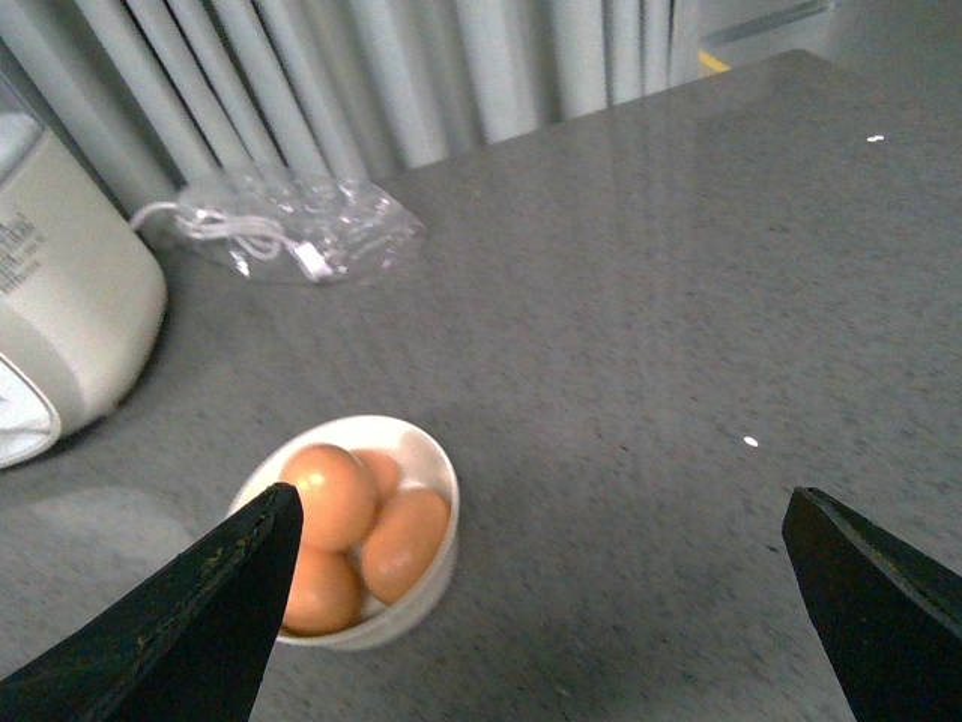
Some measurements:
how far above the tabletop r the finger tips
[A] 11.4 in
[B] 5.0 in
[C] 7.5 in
C
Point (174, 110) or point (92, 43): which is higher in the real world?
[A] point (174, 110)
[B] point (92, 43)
B
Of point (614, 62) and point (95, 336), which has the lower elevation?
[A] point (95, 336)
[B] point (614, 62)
B
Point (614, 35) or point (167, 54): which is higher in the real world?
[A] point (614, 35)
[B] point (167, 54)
B
